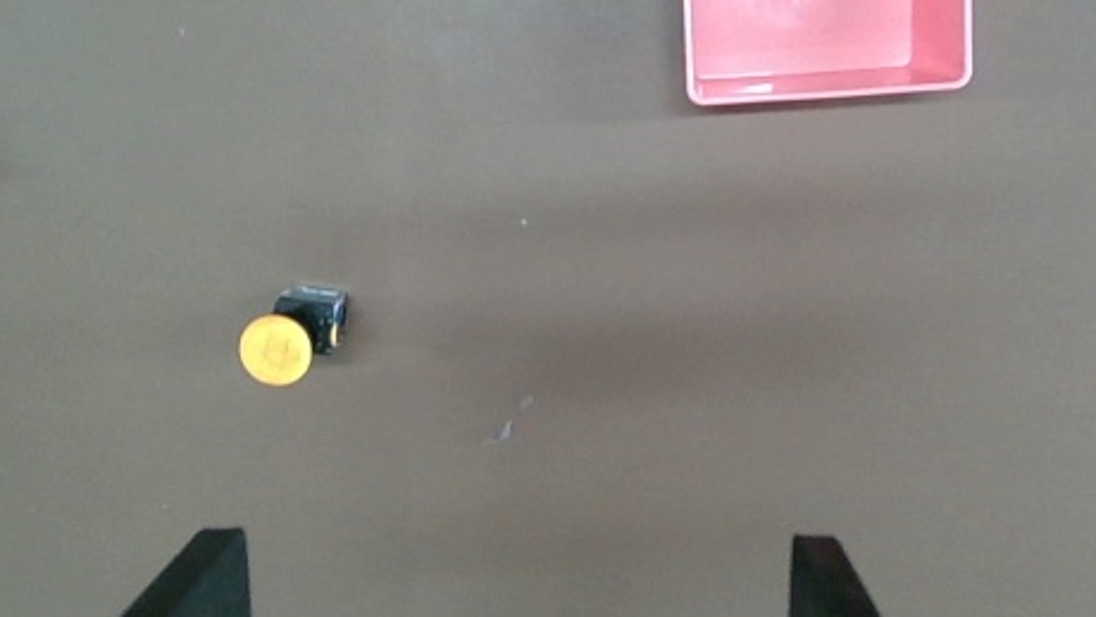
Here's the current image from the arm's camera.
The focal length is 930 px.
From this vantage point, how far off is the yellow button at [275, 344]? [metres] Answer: 0.495 metres
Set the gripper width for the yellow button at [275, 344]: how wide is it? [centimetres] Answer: 4.0 centimetres
